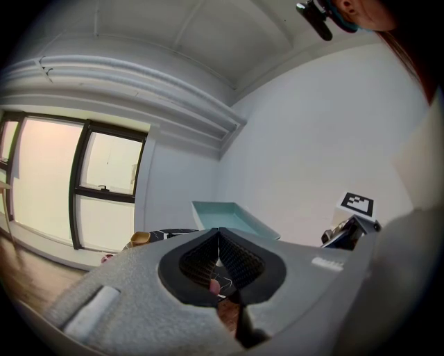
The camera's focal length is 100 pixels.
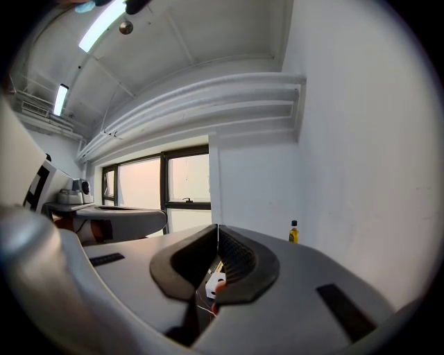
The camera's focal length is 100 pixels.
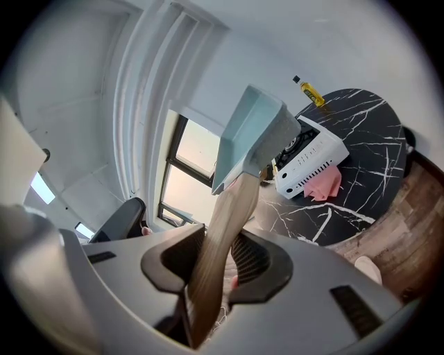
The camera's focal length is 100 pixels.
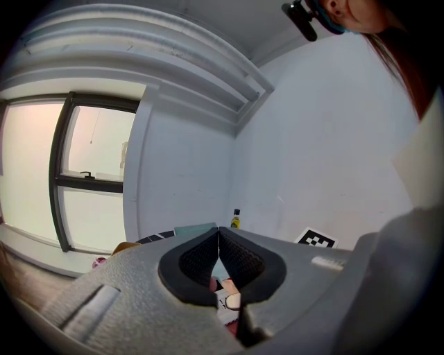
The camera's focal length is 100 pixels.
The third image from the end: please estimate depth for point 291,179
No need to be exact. 1.0 metres
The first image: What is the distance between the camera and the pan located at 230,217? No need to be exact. 0.3 metres
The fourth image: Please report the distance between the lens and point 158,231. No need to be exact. 0.8 metres
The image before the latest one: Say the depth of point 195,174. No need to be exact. 1.8 metres
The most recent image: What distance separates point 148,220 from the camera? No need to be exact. 0.7 metres
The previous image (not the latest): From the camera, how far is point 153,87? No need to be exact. 0.8 metres
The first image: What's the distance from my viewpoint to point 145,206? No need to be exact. 1.0 metres
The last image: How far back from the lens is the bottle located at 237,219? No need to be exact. 0.6 metres
